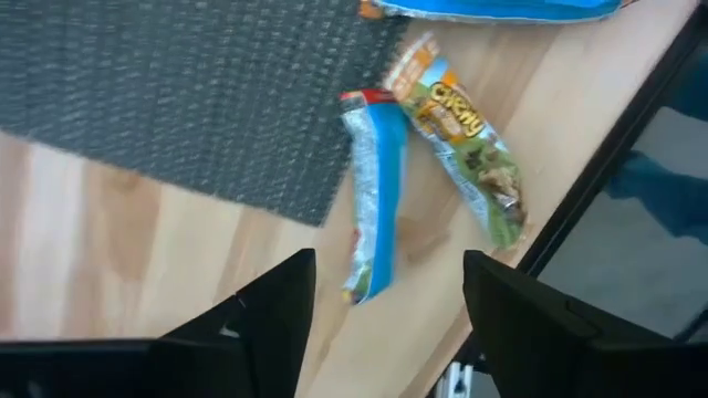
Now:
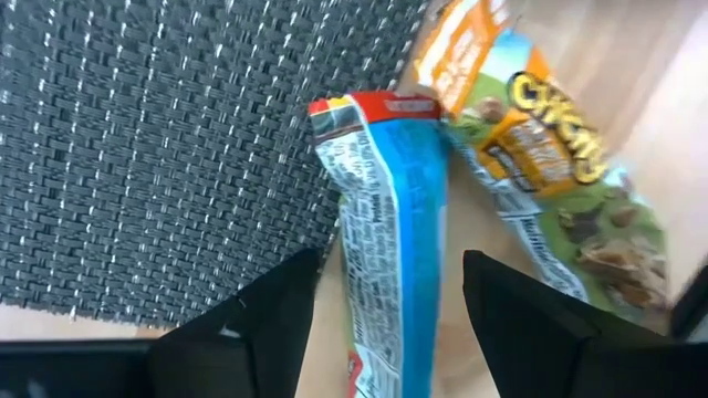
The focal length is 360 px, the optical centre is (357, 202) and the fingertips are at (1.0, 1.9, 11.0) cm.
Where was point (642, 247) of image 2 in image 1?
[505, 173]
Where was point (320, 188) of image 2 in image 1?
[341, 135]
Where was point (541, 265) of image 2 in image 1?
[461, 185]
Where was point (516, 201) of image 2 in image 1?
[441, 146]
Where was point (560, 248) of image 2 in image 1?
[466, 173]
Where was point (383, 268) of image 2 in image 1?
[371, 174]
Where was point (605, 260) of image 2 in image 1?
[489, 180]
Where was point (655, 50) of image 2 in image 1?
[522, 70]
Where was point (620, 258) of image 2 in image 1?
[495, 179]
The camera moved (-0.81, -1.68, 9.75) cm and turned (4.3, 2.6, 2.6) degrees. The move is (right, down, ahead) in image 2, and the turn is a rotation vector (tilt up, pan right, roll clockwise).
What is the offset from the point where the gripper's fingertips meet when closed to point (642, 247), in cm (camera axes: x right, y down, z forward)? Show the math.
Same point in image 1: (505, 173)
Lens distortion: small
With the camera's turn undone = (505, 173) rotated by (-4.3, -2.6, -2.6) degrees = (485, 194)
Parallax in x = 485 − 642 = -157 px
Pixels from centre = 485 − 357 = 128 px
Depth = (focal length × move right − pixels from centre × move ahead) / parallax = (360 × (-0.81) − 128 × 9.75) / (-157) = (-291.6 − 1248) / (-157) = -1539.6 / (-157) = 9.8 cm
Right of the camera = (x − centre x) × depth / focal length = (642 − 357) × 9.8 / 360 = 7.8 cm
Down from the camera = (y − centre y) × depth / focal length = (247 − 202) × 9.8 / 360 = 1.2 cm
Offset = (right, down, depth) − fingertips = (7.8, 1.2, 9.8) − (1.0, 1.9, 11.0) = (6.8, -0.7, -1.2) cm
Between the fingers? no
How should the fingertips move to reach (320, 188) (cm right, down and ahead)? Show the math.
Same point in image 1: (341, 135)
Lens distortion: small
With the camera's turn undone = (341, 135) rotated by (-4.3, -2.6, -2.6) degrees = (322, 164)
Parallax in y = 164 − 188 = -24 px
Pixels from centre = 164 − 202 = -38 px
Depth = (focal length × move down − pixels from centre × move ahead) / parallax = (360 × (-1.68) − (-38) × 9.75) / (-24) = (-604.8 − (-370.5)) / (-24) = -234.3 / (-24) = 9.8 cm
Right of the camera = (x − centre x) × depth / focal length = (320 − 357) × 9.8 / 360 = -1.0 cm
Down from the camera = (y − centre y) × depth / focal length = (188 − 202) × 9.8 / 360 = -0.4 cm
Offset = (right, down, depth) − fingertips = (-1.0, -0.4, 9.8) − (1.0, 1.9, 11.0) = (-2.0, -2.3, -1.2) cm
Between the fingers? no
